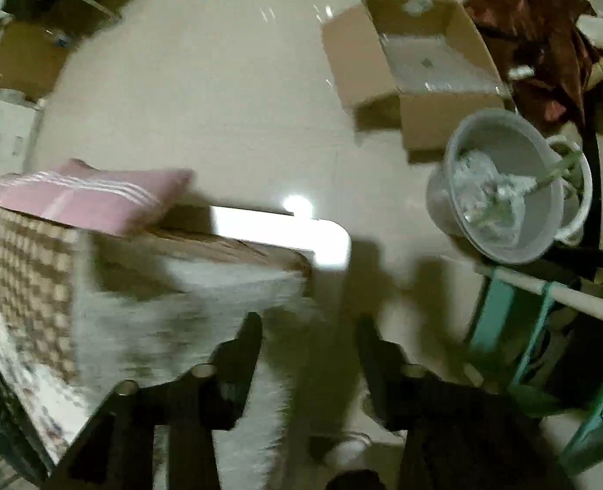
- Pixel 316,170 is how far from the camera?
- Looks like 62.6 centimetres.
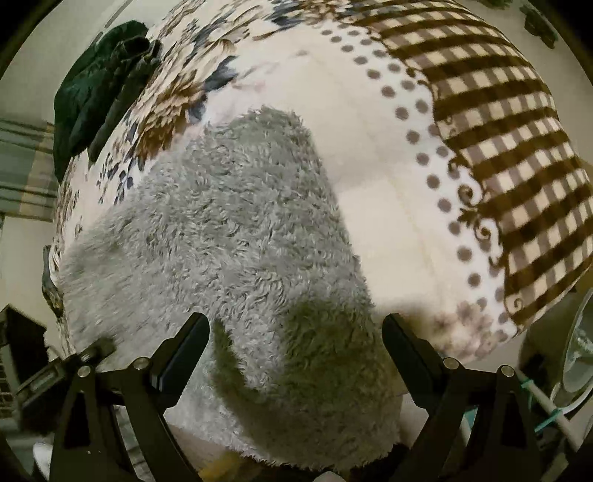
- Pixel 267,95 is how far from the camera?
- Looks like 14.8 centimetres.
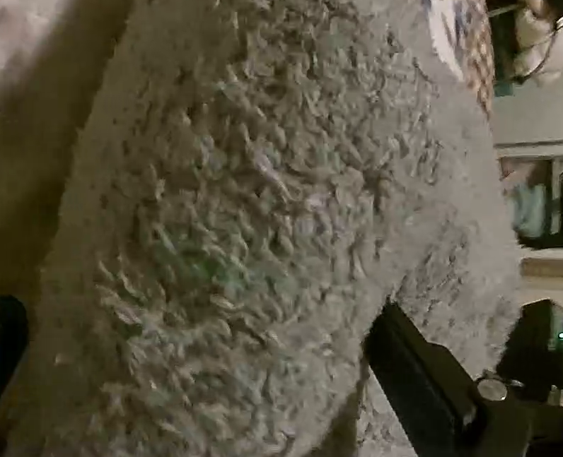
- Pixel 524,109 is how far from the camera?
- Looks like 227.6 centimetres.
